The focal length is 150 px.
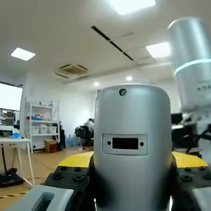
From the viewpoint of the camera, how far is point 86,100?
608.5cm

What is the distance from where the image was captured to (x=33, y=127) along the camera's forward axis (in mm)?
4123

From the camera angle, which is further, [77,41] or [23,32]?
[77,41]

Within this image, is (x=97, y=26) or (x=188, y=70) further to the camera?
(x=97, y=26)

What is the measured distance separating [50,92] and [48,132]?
4.682 feet

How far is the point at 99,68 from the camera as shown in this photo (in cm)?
434.8

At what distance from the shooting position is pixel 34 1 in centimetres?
156.0

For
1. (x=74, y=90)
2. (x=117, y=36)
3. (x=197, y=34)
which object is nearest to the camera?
(x=197, y=34)

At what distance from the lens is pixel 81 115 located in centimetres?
587.5

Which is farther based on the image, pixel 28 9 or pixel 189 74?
pixel 28 9

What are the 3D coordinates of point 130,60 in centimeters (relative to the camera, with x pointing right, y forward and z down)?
(65.5, 374.7, -123.1)

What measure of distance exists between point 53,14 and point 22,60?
7.083 feet

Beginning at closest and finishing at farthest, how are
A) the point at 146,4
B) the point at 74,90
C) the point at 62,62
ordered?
1. the point at 146,4
2. the point at 62,62
3. the point at 74,90

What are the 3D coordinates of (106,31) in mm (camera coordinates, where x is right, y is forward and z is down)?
(-28, 2481, -1384)

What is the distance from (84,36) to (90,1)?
0.98 meters

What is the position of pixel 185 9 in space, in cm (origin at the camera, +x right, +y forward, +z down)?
(119.1, 165.3, -152.1)

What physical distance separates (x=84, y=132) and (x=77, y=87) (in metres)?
1.83

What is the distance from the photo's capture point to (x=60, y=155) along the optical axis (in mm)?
3978

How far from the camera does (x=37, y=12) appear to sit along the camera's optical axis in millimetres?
1818

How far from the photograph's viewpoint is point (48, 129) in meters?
4.61

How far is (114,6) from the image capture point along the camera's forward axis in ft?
5.67

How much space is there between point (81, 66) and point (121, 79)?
1.53 m

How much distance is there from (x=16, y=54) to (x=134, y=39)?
299.5 centimetres
